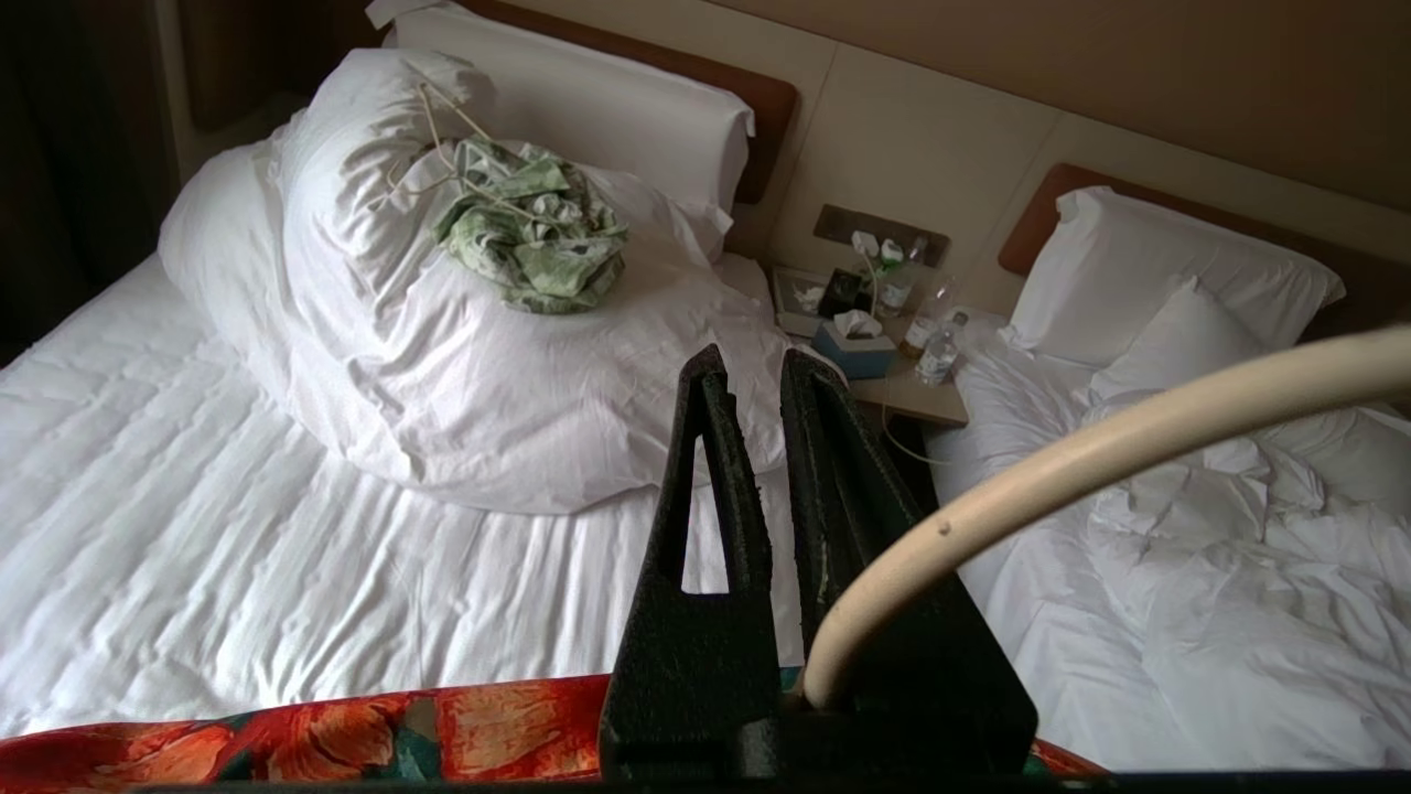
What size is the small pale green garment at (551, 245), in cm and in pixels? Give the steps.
True size ≈ 28.3 cm
Edge pixels: (454, 160), (606, 292)
Apparent size = sqrt((606 - 454)^2 + (292 - 160)^2) = 201 px
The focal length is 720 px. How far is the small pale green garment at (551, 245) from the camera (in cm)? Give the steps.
Distance from the camera = focal length * true size / apparent size = 720 * 28.3 / 201 = 101.4 cm
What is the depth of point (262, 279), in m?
1.067
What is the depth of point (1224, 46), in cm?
150.1
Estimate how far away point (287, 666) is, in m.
0.802
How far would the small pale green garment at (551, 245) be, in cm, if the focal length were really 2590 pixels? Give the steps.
Distance from the camera = focal length * true size / apparent size = 2590 * 28.3 / 201 = 364.7 cm
